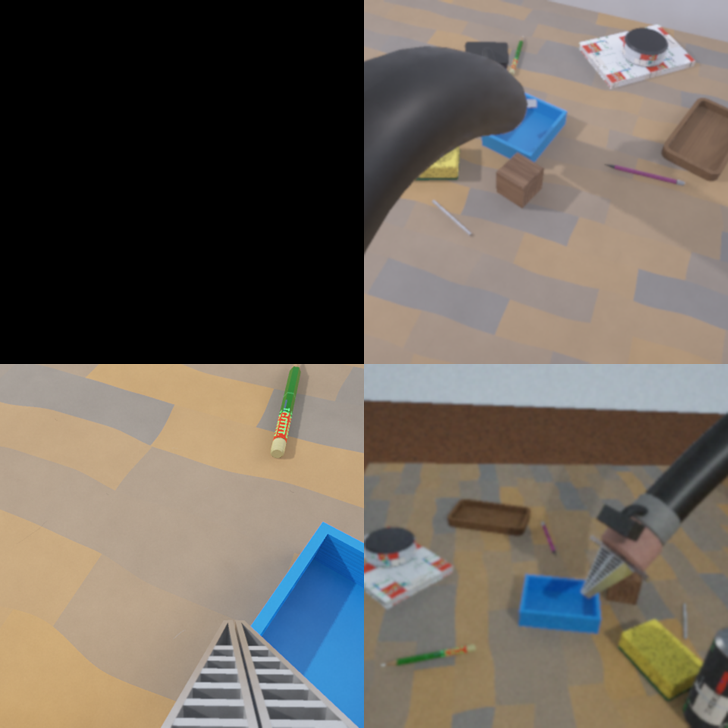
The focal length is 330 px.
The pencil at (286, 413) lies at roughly 24.4 cm from the camera.
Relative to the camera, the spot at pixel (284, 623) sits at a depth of 16.9 cm.
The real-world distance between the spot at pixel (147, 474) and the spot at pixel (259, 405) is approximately 11.2 cm.
